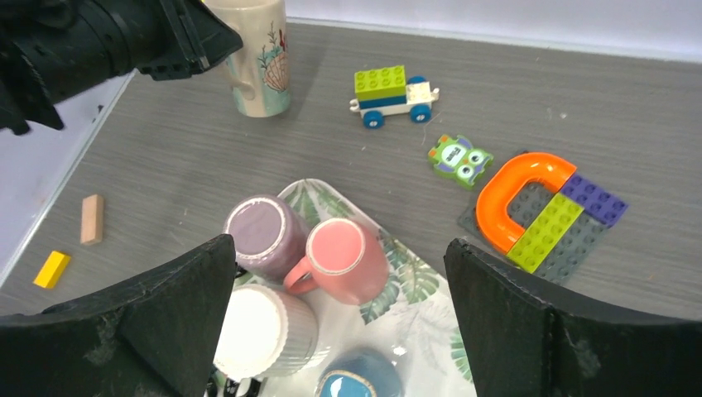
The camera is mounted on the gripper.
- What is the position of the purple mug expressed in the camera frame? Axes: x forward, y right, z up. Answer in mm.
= 379, -84, -26
